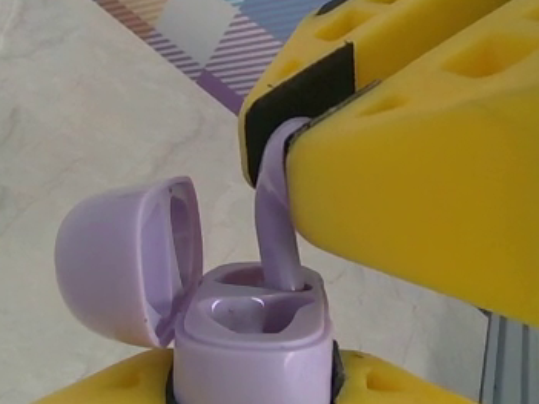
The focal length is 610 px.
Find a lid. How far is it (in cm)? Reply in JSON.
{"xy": [128, 245], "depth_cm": 7.5}
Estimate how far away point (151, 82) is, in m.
0.65
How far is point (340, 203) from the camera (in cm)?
7.9
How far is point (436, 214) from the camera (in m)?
0.07
